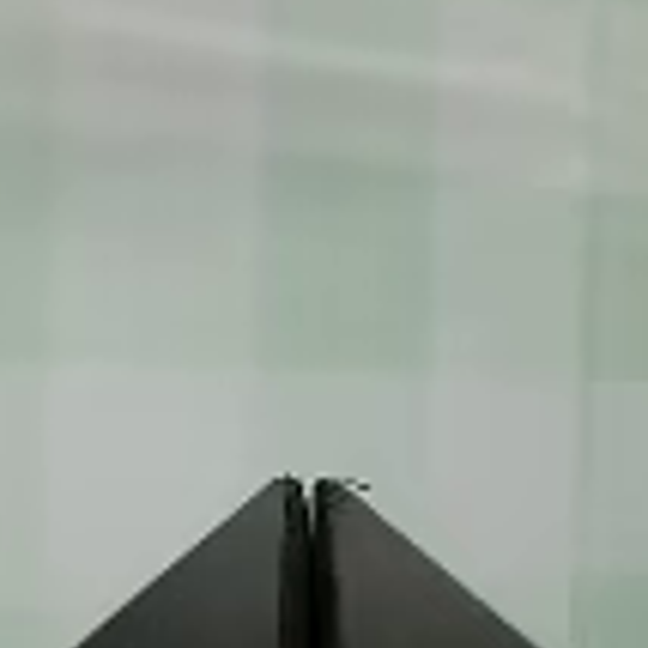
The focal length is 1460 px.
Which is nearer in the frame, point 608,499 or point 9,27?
point 9,27

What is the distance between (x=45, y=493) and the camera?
243 millimetres

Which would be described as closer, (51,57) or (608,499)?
(51,57)

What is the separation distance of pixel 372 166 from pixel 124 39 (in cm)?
5.5

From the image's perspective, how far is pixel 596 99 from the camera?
30.6 centimetres

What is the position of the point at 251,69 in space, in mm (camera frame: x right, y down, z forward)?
(-13, -46, 262)

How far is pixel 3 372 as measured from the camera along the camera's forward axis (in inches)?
9.40

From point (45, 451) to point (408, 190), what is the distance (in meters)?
0.087

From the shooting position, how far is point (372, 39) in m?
0.276

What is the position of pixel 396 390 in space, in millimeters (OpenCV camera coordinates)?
(14, 13, 280)

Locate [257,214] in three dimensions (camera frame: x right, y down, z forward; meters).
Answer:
(-0.012, -0.020, 0.263)

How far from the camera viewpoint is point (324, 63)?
27.0 cm

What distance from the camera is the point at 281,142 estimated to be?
26.6 centimetres

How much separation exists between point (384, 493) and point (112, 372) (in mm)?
61

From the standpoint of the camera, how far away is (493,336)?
29.2 centimetres

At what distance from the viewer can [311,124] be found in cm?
26.9

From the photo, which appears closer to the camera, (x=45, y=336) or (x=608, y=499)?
(x=45, y=336)

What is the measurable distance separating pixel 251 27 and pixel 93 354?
0.066 metres

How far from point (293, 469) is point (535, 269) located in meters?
0.069

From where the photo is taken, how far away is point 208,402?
25.9 cm

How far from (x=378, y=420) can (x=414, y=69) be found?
0.068 m
